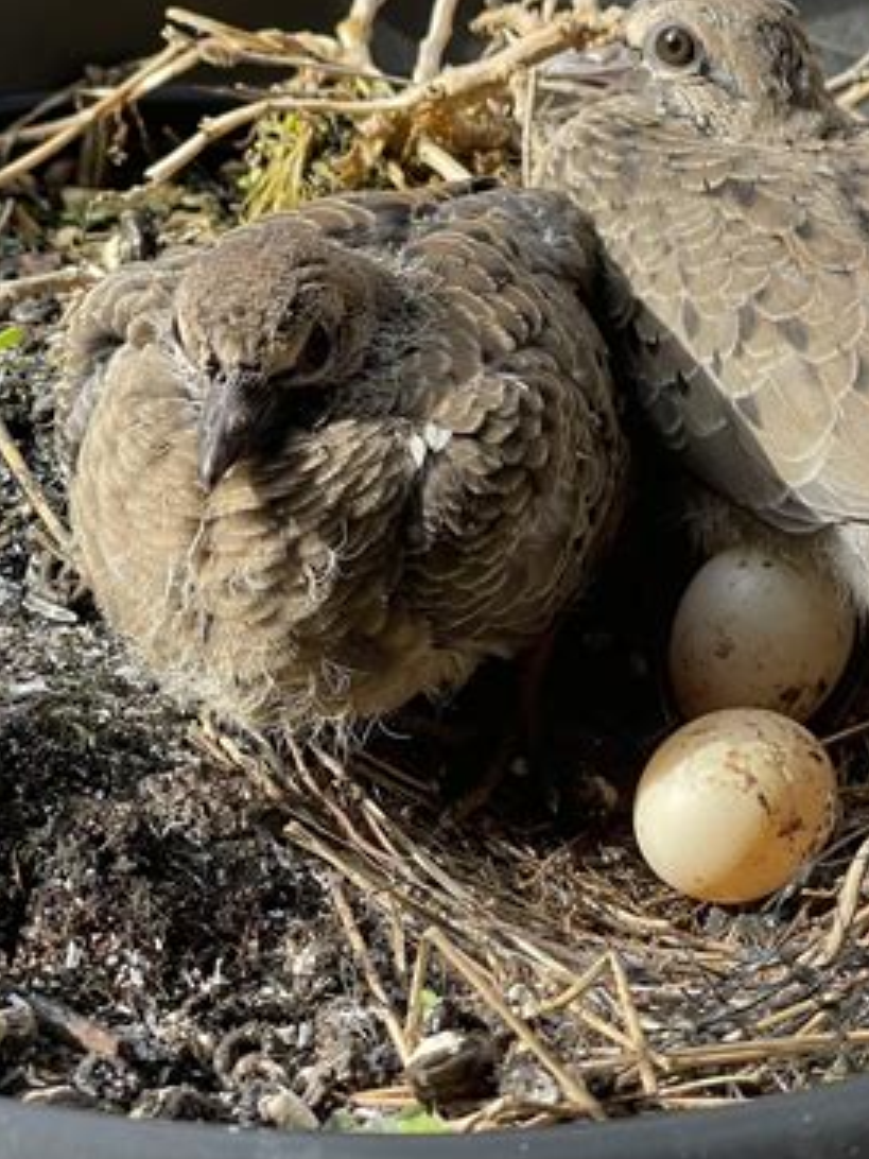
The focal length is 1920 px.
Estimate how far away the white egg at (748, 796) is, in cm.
24.5
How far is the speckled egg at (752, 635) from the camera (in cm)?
27.3
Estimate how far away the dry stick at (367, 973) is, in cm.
23.4
